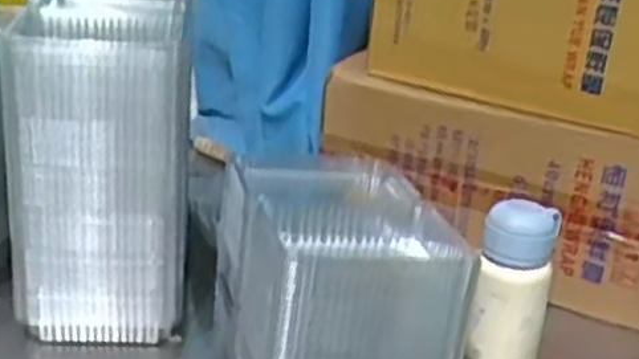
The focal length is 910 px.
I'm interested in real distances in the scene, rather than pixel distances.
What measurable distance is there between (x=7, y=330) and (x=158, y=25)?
38.1 centimetres

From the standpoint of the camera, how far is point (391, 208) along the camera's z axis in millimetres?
946

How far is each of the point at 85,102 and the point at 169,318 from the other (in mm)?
257

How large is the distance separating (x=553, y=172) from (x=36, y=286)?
1.947 ft

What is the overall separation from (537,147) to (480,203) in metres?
0.11

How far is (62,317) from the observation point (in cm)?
95.2

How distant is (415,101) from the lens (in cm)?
117.8

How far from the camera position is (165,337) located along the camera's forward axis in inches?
38.88

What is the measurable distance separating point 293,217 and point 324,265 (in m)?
0.16

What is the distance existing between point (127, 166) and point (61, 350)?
228 mm

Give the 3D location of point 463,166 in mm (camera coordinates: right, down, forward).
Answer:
(175, -16, 1129)

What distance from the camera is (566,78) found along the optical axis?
104.9cm

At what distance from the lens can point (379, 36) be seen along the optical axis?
121.9cm

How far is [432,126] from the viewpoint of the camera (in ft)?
3.89

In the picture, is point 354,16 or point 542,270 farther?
point 354,16

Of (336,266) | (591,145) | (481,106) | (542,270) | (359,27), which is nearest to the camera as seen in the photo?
(336,266)

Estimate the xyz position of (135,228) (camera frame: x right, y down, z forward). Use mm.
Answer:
(-188, 50, 925)

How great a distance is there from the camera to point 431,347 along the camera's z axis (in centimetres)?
79.0

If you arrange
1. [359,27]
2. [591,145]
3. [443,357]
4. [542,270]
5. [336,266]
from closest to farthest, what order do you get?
[336,266], [443,357], [542,270], [591,145], [359,27]

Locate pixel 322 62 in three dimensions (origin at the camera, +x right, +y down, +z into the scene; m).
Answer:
(0.004, -0.164, 1.297)

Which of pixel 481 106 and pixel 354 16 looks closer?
pixel 481 106

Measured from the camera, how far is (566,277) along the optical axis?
109.4 centimetres

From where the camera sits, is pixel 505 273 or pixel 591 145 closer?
pixel 505 273
